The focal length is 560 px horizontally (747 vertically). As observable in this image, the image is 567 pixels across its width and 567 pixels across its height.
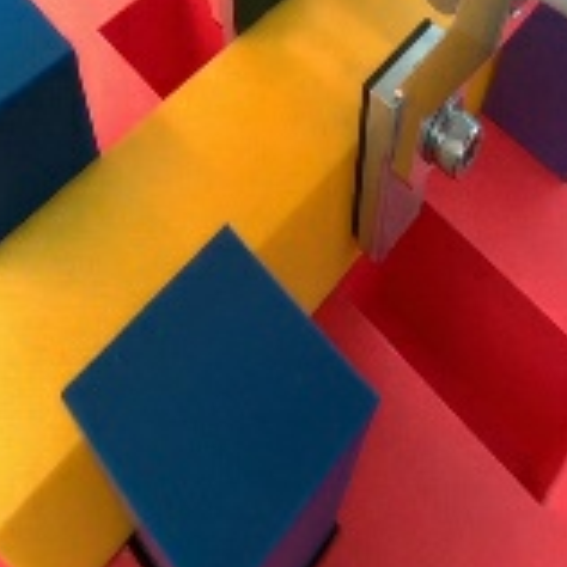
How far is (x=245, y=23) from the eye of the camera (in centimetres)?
13.4

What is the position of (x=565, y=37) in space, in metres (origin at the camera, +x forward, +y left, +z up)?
(0.144, -0.074, 0.048)

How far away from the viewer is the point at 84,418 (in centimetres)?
7.2

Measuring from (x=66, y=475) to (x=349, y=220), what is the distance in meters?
0.075

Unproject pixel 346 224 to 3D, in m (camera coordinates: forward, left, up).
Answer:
(0.133, -0.015, 0.011)

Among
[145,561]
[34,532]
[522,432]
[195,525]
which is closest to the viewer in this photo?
[195,525]

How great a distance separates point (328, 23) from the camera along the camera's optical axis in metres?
0.134

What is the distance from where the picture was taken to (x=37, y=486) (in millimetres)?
85

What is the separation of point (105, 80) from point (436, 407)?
0.120 m

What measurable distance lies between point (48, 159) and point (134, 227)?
0.019m

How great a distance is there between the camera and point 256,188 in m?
0.111

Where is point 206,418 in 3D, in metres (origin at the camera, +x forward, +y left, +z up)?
(0.072, 0.010, -0.013)

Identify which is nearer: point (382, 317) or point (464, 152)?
point (464, 152)

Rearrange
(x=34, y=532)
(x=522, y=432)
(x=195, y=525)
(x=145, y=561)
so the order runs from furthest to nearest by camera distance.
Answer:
(x=522, y=432), (x=145, y=561), (x=34, y=532), (x=195, y=525)

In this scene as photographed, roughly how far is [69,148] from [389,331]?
0.386 ft

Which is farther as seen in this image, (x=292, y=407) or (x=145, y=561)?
(x=145, y=561)

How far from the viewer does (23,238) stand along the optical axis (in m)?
0.106

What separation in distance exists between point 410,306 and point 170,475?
130mm

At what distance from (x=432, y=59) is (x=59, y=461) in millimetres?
84

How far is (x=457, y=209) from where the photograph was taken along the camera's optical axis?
15.7 cm

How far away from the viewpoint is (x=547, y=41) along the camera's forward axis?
14.8cm

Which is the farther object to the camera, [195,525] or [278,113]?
[278,113]

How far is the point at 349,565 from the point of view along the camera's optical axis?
11.7 centimetres
